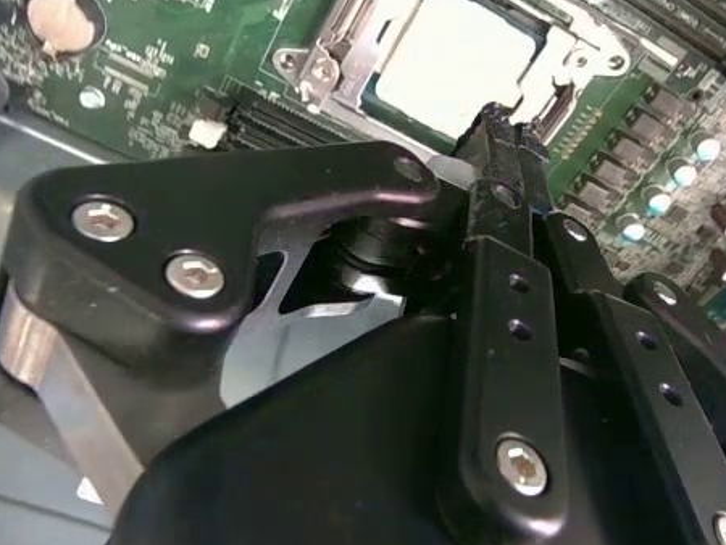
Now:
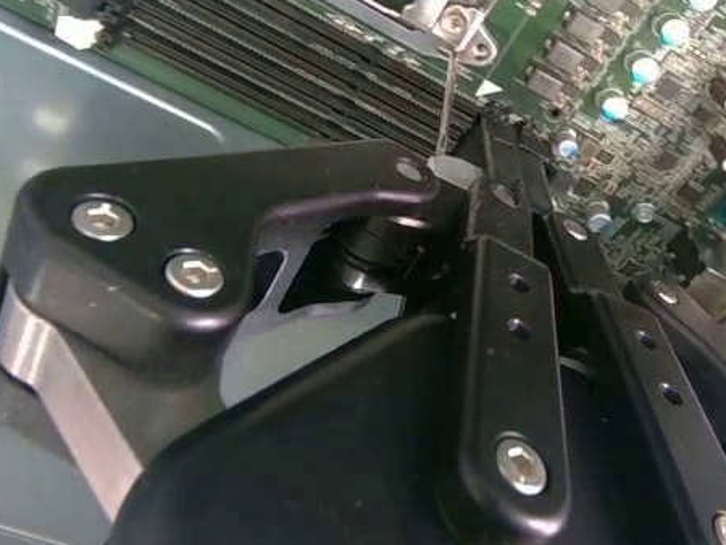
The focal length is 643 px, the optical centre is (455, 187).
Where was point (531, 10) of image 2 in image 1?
[565, 155]
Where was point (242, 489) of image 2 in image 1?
on the gripper
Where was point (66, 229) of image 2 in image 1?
on the gripper
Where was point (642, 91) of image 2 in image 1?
[655, 215]
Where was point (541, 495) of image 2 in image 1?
on the gripper
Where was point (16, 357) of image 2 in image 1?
on the gripper
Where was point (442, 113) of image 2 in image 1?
hidden
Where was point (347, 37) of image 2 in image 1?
hidden
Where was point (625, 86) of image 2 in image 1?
[640, 211]
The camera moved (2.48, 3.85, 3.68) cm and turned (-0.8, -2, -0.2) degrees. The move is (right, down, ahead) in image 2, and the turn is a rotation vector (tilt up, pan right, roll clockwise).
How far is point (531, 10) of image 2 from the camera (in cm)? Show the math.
Same point in image 1: (565, 155)
Lens distortion: small
With the camera's turn undone = (565, 155) rotated by (0.8, 2, 0.2) degrees = (588, 146)
Parallax in y = 146 − 10 = 136 px
Pixels from centre = 146 − 187 = -41 px
Depth = (focal length × move down − pixels from centre × move ahead) / parallax = (643 × 3.85 − (-41) × 3.68) / 136 = (2475.55 − (-150.88)) / 136 = 2626.43 / 136 = 19.3 cm
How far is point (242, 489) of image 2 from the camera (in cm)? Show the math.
Same point in image 1: it moves with the camera, so can't triangulate
Estimated depth ≈ 5.5 cm
